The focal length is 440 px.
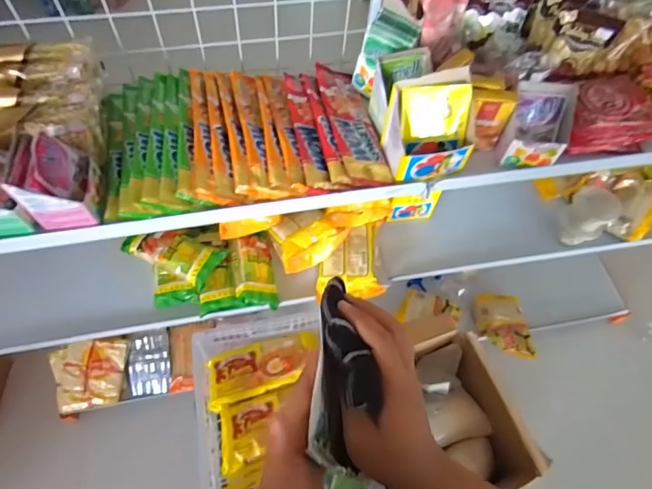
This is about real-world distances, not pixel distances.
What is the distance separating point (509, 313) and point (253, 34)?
105.5cm

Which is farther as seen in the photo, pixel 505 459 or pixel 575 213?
pixel 575 213

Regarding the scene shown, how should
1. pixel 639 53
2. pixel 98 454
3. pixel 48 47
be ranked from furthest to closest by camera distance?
pixel 98 454, pixel 639 53, pixel 48 47

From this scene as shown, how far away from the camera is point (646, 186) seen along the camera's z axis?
42.55 inches

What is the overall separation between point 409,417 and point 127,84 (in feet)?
2.19

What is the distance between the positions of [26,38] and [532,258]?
1207 millimetres

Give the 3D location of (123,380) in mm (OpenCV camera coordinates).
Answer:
(-543, 362, 1187)

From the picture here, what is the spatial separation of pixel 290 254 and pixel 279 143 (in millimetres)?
258

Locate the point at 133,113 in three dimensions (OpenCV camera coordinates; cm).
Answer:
(-29.5, -20.1, 66.6)

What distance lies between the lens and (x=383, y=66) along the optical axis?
0.65m

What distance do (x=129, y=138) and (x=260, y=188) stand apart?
218 mm

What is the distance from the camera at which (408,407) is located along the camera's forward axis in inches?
13.11

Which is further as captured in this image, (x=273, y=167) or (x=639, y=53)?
(x=639, y=53)

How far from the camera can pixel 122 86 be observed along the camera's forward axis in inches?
27.70

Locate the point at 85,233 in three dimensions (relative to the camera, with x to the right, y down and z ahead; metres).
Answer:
(-0.556, -0.026, 1.012)

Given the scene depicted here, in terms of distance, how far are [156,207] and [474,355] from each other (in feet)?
2.02

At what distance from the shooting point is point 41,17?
63.4 cm

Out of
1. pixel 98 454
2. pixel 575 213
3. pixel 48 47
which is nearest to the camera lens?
pixel 48 47

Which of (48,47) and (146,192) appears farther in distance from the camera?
(48,47)

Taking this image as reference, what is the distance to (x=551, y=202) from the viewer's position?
107.9 centimetres

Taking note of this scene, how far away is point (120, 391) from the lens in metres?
1.18

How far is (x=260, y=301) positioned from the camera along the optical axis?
0.88 m

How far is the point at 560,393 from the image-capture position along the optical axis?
220.0 cm
